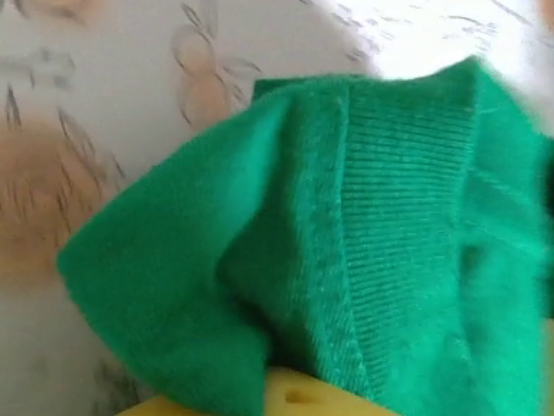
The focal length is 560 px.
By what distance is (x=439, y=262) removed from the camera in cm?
11.8

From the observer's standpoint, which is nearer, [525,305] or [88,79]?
[88,79]

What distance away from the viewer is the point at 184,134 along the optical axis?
11.1cm

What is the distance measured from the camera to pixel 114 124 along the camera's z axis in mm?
100

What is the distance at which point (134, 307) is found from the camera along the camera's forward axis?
79mm

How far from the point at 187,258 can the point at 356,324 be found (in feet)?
0.116

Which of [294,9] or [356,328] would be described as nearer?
[356,328]

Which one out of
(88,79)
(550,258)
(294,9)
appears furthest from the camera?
(550,258)

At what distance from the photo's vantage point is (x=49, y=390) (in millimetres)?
95

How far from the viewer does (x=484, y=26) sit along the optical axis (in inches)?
8.05

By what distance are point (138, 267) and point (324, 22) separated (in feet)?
0.286

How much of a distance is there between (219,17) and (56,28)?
0.036 metres

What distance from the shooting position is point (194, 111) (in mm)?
113

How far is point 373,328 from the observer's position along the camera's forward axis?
10.4 cm

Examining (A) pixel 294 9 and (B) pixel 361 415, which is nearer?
(B) pixel 361 415

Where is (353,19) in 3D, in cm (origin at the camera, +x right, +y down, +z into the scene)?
(2.0, -5.0, 14.8)

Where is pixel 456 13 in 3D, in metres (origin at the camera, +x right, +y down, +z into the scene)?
(0.060, -0.065, 0.189)

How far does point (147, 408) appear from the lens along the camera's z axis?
77mm

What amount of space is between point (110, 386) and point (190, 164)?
0.161 ft

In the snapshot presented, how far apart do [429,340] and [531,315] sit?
0.063 meters

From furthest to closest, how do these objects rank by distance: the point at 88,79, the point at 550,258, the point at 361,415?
the point at 550,258, the point at 88,79, the point at 361,415

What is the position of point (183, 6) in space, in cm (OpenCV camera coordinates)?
(-1.8, -4.0, 10.8)
